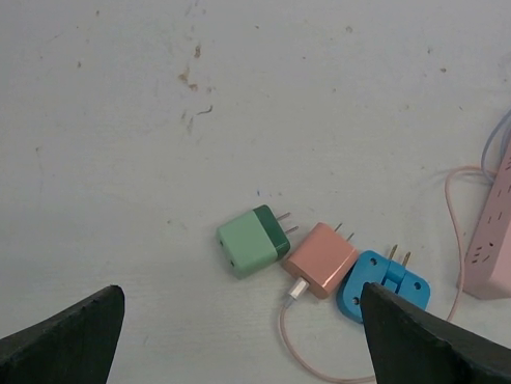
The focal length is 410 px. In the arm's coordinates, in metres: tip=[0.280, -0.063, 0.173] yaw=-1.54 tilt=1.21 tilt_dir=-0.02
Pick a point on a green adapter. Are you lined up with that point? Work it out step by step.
Green adapter: at (252, 242)
Going straight down, the gripper lands at: (224, 333)
Offset right in the image ≈ 0.017 m
Offset up in the image ≈ 0.064 m
Image right, in the arm's axes = (cos(yaw), sin(yaw)) = (cos(-1.54), sin(-1.54)) = (0.031, -1.000)
Image up, in the arm's axes = (-sin(yaw), cos(yaw)) = (1.000, 0.031)
Move = offset right * image right + offset up * image up = 0.017 * (0.031, -1.000) + 0.064 * (1.000, 0.031) = (0.065, -0.015) m
Target = tip + move = (0.280, -0.063) + (0.065, -0.015) = (0.345, -0.078) m
Length of the move = sqrt(0.065^2 + (-0.015)^2) = 0.067 m
Lined up (within 0.02 m)? 0.067 >= 0.02, so no
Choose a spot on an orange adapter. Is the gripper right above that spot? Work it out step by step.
Orange adapter: at (320, 261)
Going straight down, the gripper lands at: (224, 333)
Offset right in the image ≈ 0.069 m
Offset up in the image ≈ 0.051 m
Image right, in the arm's axes = (cos(yaw), sin(yaw)) = (cos(-1.54), sin(-1.54)) = (0.031, -1.000)
Image up, in the arm's axes = (-sin(yaw), cos(yaw)) = (1.000, 0.031)
Move = offset right * image right + offset up * image up = 0.069 * (0.031, -1.000) + 0.051 * (1.000, 0.031) = (0.053, -0.067) m
Target = tip + move = (0.280, -0.063) + (0.053, -0.067) = (0.333, -0.130) m
Length of the move = sqrt(0.053^2 + (-0.067)^2) = 0.085 m
Lined up (within 0.02 m)? 0.085 >= 0.02, so no
